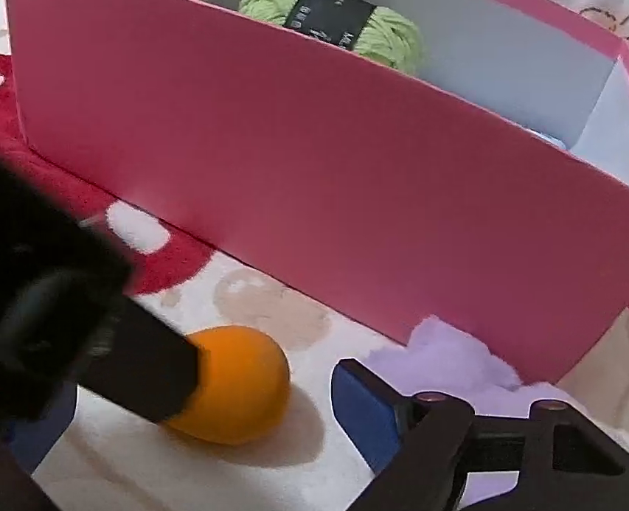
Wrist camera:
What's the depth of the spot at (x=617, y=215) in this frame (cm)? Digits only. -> 14.8
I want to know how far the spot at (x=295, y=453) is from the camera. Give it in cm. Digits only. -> 18.4
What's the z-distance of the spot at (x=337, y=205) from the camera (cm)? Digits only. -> 19.4
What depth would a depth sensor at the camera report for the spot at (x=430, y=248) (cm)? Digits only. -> 18.7
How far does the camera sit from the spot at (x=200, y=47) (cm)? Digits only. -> 17.5
